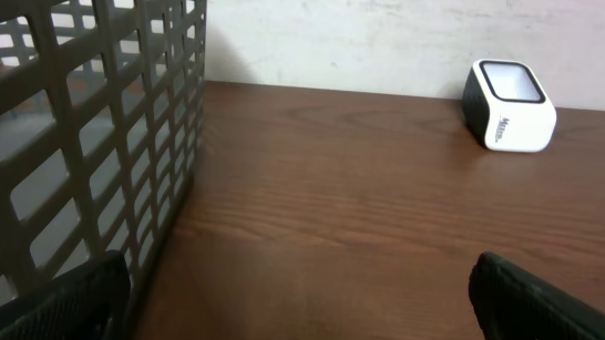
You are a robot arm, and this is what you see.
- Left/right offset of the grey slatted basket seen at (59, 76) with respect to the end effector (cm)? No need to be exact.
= left by 8
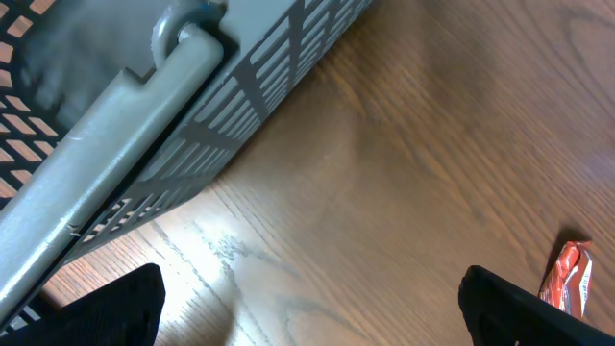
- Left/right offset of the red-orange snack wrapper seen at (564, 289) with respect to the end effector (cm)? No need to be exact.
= right by 27
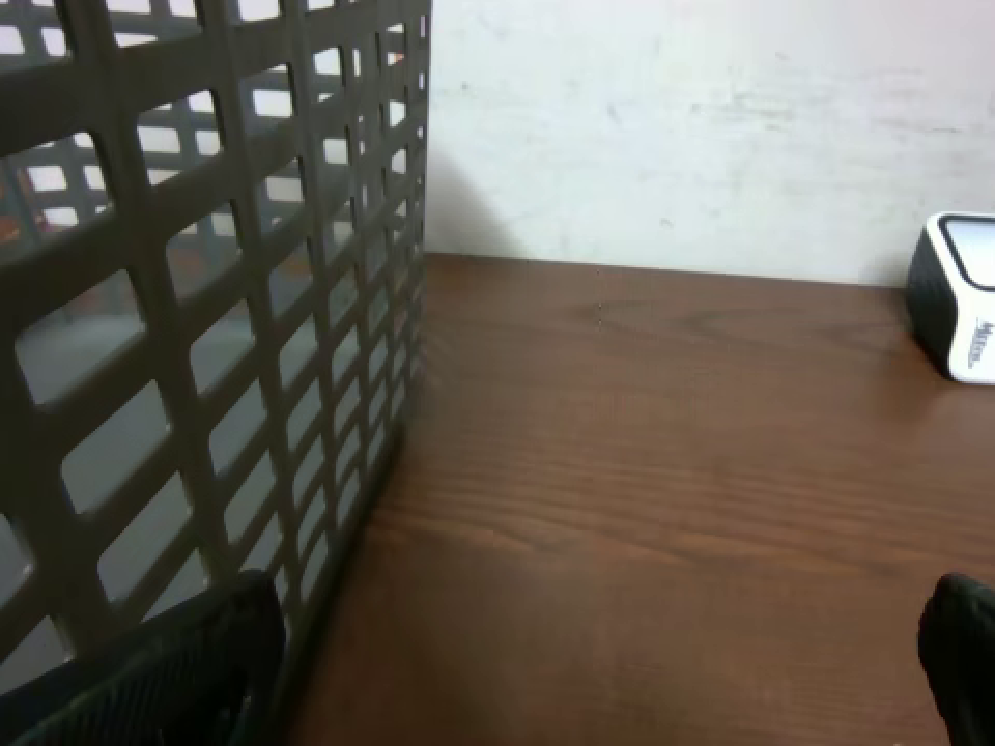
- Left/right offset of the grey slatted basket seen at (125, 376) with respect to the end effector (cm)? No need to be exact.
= left by 8
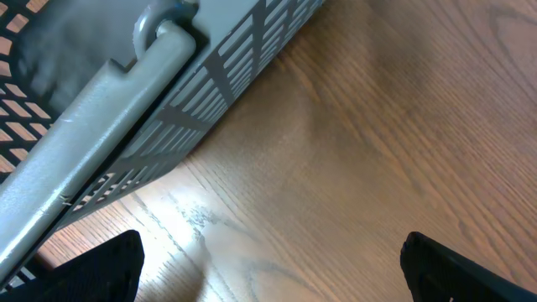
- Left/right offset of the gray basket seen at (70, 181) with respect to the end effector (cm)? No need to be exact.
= left by 5
